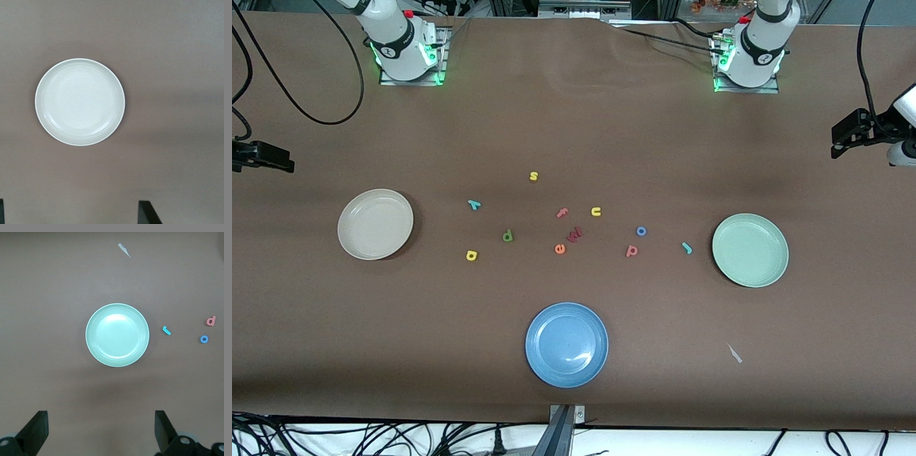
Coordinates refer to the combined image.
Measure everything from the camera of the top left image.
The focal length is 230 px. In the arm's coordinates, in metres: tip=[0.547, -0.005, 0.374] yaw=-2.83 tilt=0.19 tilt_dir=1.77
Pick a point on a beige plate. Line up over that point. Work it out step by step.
Beige plate: at (80, 101)
Where the gripper would land: (85, 99)
Error right in the picture: about -0.010 m
Error up in the picture: about -0.003 m
Picture right, in the arm's axes = (cos(yaw), sin(yaw)) = (cos(-2.83), sin(-2.83)) = (-0.952, -0.307)
Picture up, in the arm's axes = (-sin(yaw), cos(yaw)) = (0.307, -0.952)
Move = error right * picture right + error up * picture up = -0.010 * (-0.952, -0.307) + (-0.003) * (0.307, -0.952) = (0.009, 0.006) m
Target = tip + move = (0.547, -0.005) + (0.009, 0.006) = (0.556, 0.001) m
Length of the move = sqrt(0.009^2 + 0.006^2) = 0.011 m
Already lined up (within 0.02 m)? 0.011 < 0.02, so yes
